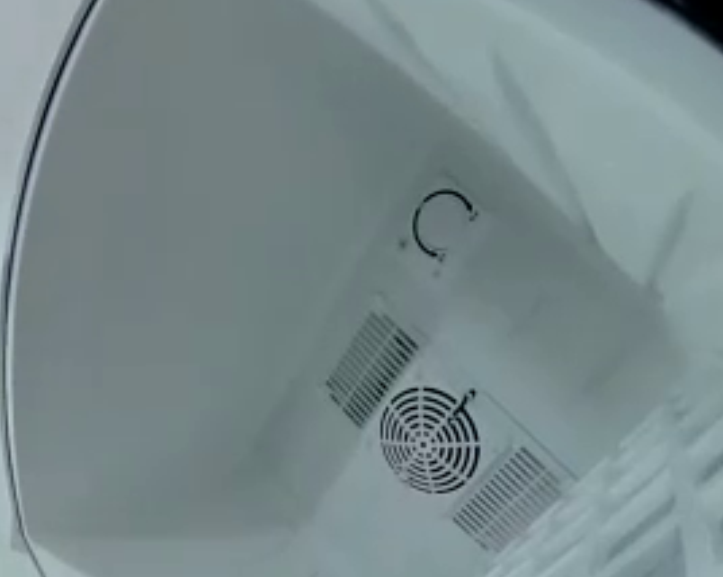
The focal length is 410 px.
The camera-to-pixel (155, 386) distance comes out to 261 millimeters.
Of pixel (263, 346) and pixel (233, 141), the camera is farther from pixel (263, 346).
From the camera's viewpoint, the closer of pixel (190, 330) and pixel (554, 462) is pixel (554, 462).
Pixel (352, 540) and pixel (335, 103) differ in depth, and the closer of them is pixel (335, 103).
